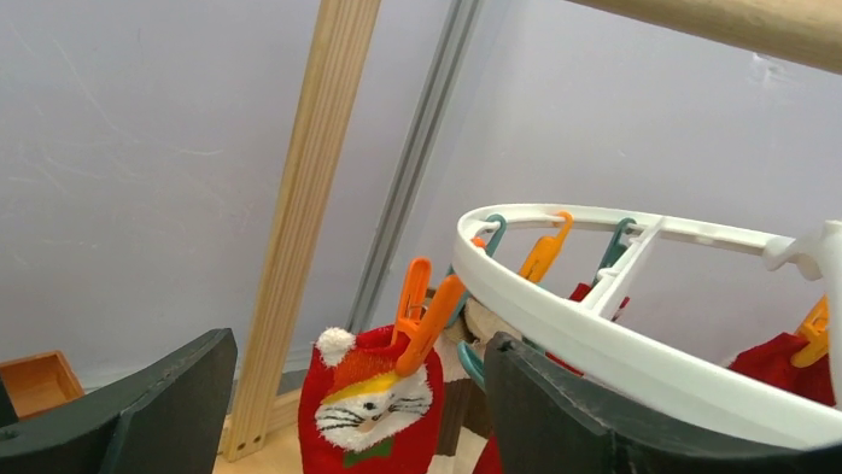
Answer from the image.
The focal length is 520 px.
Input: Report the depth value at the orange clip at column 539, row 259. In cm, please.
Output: 36.4
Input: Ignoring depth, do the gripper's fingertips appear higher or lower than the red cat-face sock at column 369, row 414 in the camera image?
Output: higher
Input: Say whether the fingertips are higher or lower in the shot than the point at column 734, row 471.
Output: higher
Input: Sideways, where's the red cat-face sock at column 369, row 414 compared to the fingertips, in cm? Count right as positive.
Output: 0.5
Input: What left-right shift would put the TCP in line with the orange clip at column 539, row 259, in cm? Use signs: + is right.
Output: 12.6
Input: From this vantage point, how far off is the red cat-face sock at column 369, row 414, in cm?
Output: 26.6
